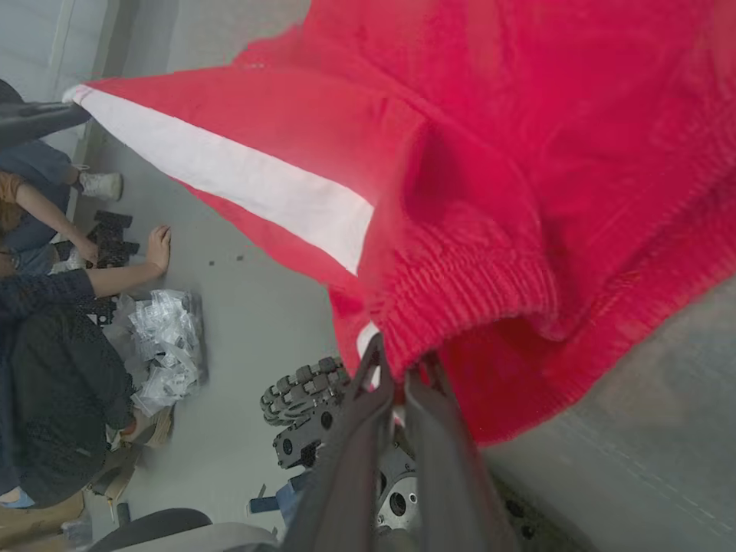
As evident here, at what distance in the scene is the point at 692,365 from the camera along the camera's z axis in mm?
118

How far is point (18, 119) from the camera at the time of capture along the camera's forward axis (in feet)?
0.694

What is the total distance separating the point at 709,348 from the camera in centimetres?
11.5

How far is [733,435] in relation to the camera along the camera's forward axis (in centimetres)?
10.8

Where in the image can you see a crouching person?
(3, 346)

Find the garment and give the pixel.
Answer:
(517, 153)
